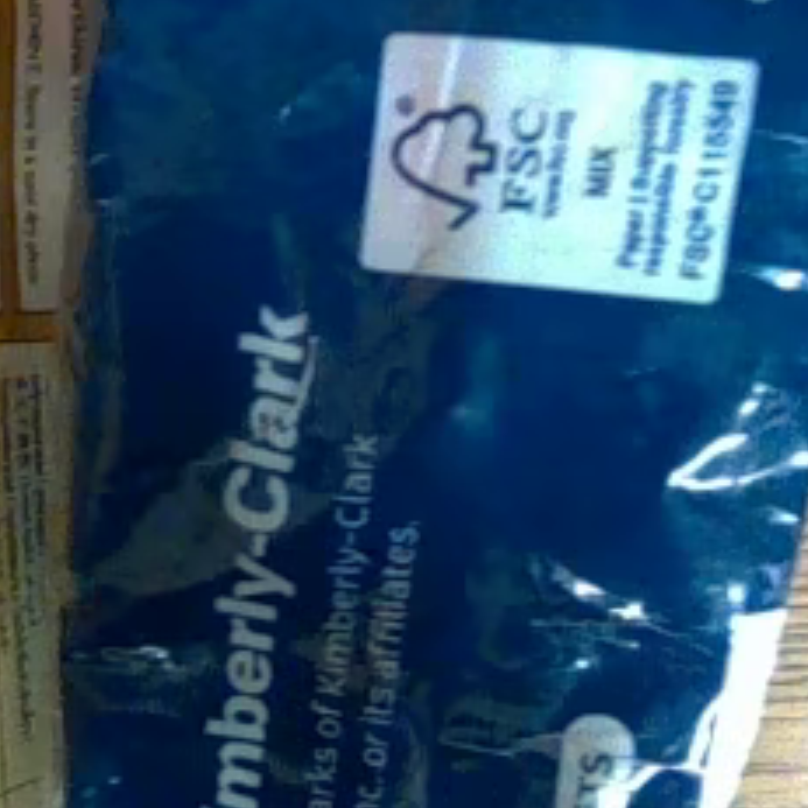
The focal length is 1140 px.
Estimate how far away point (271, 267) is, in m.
0.076
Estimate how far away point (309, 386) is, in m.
0.078
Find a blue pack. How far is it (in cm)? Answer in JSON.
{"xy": [487, 155], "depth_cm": 7.3}
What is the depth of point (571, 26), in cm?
7.1
